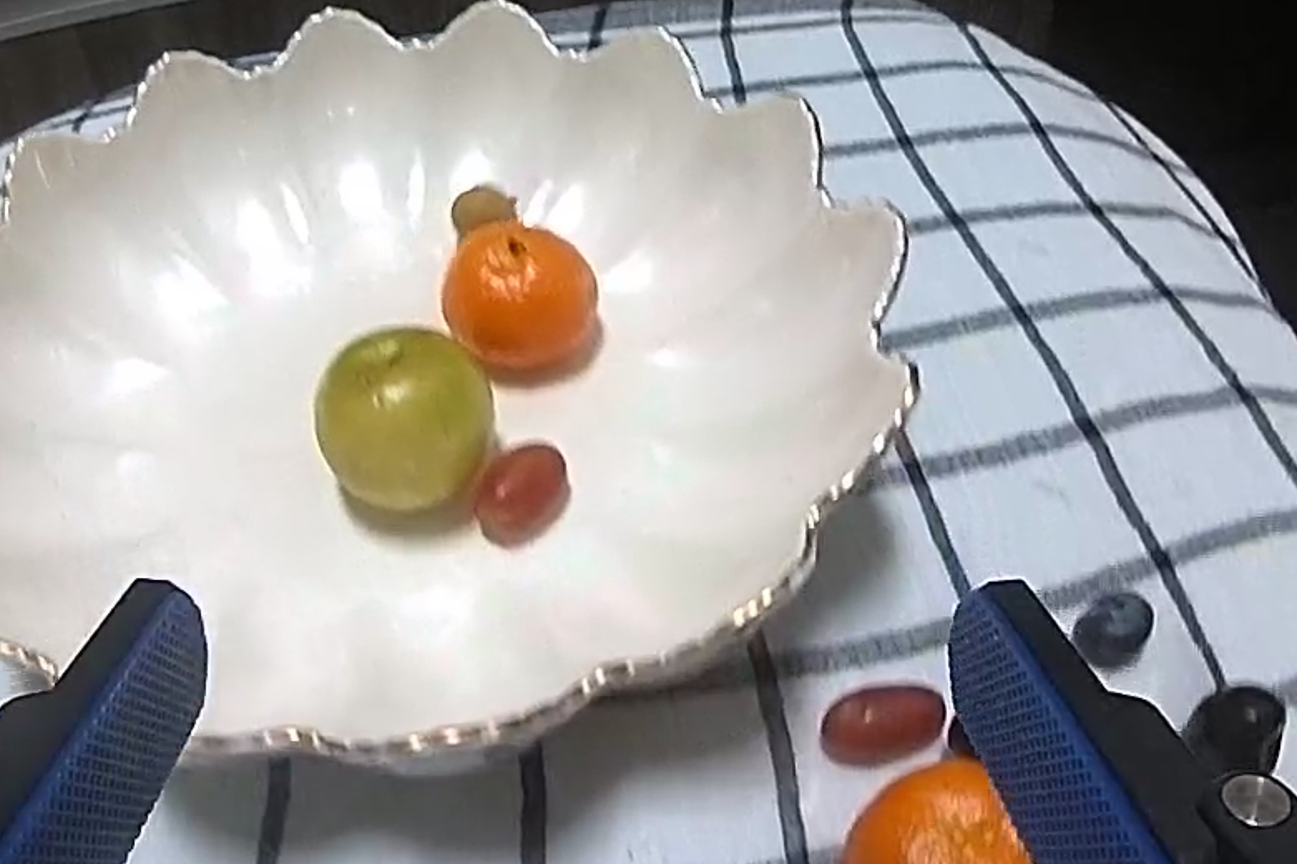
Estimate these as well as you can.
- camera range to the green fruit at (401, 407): 9.7 inches
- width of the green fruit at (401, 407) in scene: 1.8 inches
